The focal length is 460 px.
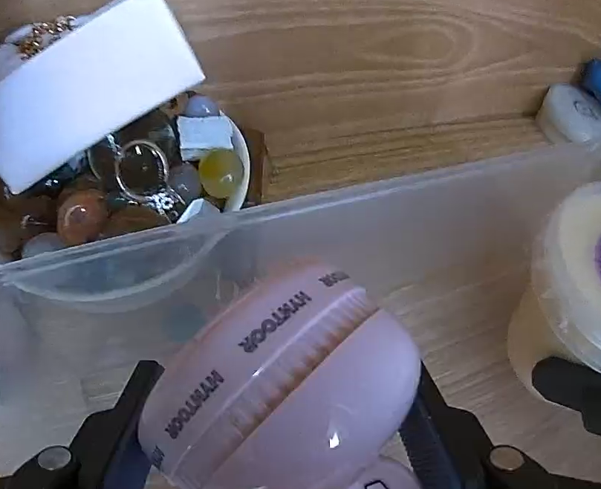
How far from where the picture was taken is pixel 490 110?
299 mm

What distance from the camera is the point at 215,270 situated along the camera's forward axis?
145mm

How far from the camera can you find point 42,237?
0.429 feet

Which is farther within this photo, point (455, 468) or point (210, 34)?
point (210, 34)

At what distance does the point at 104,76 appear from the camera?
114mm

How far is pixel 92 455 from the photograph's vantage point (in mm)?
71

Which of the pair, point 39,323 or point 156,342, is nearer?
point 39,323

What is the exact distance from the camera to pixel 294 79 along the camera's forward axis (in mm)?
225

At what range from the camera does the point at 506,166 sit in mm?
156

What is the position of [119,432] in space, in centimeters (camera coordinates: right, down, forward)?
(-3.5, 3.6, 7.8)

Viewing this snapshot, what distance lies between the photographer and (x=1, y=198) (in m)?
0.132

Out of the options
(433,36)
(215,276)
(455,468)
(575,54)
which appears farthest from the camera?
(575,54)

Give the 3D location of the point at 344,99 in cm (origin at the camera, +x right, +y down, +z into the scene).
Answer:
(2.5, -8.1, 24.7)

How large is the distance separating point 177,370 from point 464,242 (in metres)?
0.149

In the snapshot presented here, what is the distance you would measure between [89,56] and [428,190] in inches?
4.44

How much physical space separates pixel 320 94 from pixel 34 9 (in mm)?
151

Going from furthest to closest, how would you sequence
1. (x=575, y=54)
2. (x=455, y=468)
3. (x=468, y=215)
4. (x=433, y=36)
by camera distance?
(x=575, y=54) → (x=433, y=36) → (x=468, y=215) → (x=455, y=468)

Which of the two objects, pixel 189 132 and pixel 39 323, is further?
pixel 189 132

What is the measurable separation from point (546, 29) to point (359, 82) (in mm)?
146

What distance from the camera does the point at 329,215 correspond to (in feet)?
0.454

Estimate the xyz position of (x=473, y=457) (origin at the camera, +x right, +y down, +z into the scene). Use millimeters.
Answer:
(33, 39, 75)

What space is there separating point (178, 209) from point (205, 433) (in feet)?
0.307

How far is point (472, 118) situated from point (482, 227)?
0.471 feet
